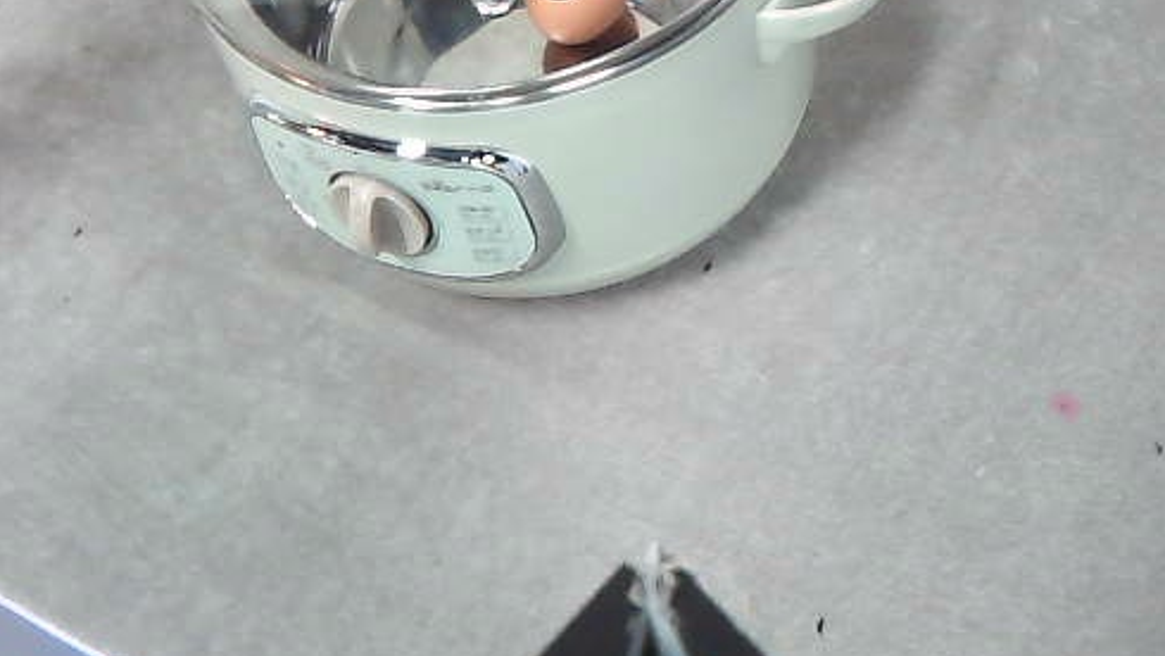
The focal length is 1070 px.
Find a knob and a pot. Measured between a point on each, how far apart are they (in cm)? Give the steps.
Knob: pixel (386, 219), depth ≈ 38.8 cm
Pot: pixel (495, 160), depth ≈ 36.6 cm
Difference across the image ≈ 4.6 cm
Depth difference = 38.8 - 36.6 = 2.2 cm
Straight-line distance = sqrt(difference across the image^2 + depth difference^2) = sqrt(4.6^2 + 2.2^2) = 5.1 cm
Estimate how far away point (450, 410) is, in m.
0.450
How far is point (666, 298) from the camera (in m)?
0.465
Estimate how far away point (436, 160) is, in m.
0.365
